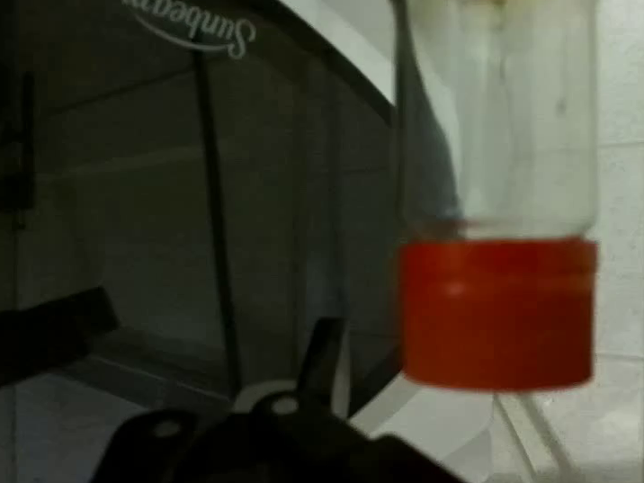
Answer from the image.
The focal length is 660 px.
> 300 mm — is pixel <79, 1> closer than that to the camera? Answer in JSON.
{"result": true}
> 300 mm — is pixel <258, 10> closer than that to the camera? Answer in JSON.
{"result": true}
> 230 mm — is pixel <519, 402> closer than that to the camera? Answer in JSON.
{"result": false}
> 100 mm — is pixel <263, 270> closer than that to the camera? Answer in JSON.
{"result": false}
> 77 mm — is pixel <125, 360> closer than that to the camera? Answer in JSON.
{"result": false}
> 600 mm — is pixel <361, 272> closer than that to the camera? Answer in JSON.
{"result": true}
